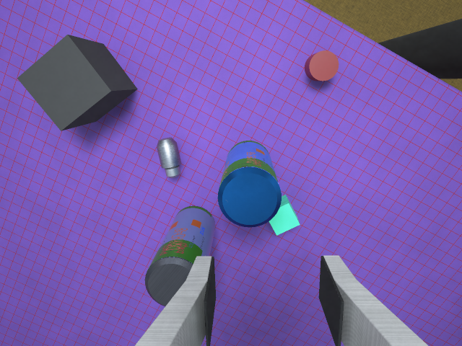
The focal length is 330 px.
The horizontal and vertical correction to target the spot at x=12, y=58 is 27.7 cm left and 11.7 cm up.
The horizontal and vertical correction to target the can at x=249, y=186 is 0.7 cm left and 1.0 cm up.
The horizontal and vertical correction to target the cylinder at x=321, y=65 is 6.7 cm right and 10.7 cm up.
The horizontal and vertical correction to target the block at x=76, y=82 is 16.7 cm left and 9.1 cm up.
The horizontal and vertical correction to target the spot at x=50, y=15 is 22.6 cm left and 16.1 cm up.
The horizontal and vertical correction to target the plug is 9.6 cm left and 0.8 cm up.
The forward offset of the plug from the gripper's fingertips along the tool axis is 22.3 cm.
